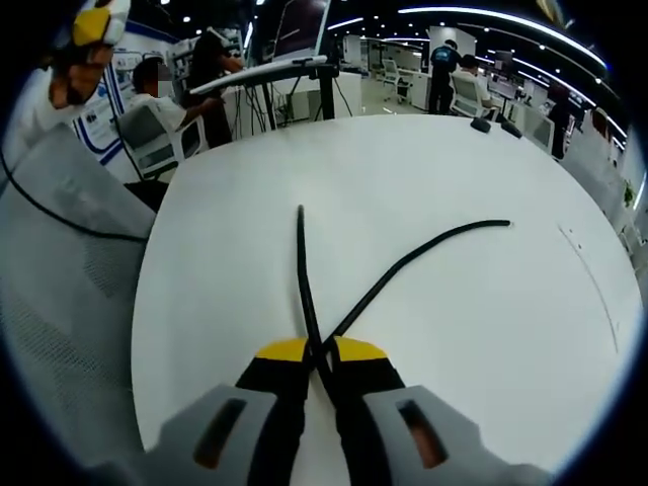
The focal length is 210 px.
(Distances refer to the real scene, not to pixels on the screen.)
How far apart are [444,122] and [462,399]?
60.8 cm

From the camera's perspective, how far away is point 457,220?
0.200 metres

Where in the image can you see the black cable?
[393, 270]

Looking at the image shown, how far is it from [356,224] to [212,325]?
0.157 m

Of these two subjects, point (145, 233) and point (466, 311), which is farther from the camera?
point (145, 233)

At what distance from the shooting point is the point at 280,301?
0.155m

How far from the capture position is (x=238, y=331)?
0.139 m

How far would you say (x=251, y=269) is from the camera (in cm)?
17.5

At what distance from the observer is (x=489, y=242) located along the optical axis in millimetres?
177

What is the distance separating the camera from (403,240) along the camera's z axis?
18.6 centimetres

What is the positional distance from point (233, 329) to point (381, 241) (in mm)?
144

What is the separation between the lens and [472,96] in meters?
1.482

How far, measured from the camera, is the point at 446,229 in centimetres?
19.2

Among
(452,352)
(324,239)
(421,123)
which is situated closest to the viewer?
(452,352)

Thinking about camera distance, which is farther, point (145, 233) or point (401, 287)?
point (145, 233)

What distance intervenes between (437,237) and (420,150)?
20.6cm

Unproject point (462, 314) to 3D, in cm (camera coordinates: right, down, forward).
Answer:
(10.7, 5.4, 13.4)

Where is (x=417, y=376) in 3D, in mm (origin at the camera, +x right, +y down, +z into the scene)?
(61, 86, 111)
